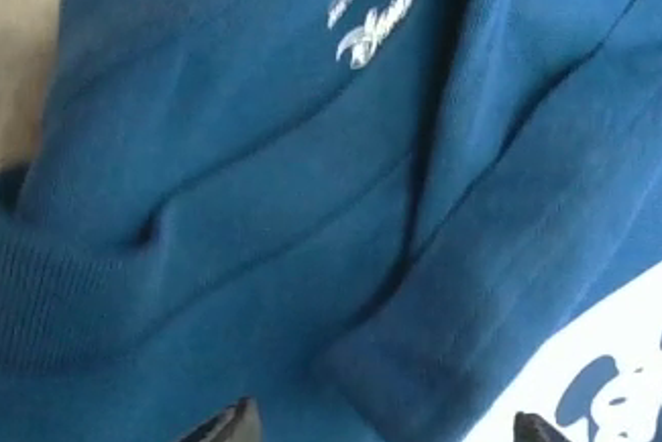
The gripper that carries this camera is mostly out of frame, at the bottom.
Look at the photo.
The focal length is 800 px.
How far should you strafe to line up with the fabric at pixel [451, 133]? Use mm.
13 mm right
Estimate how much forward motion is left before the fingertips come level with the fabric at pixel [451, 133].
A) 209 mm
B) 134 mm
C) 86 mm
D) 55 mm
D
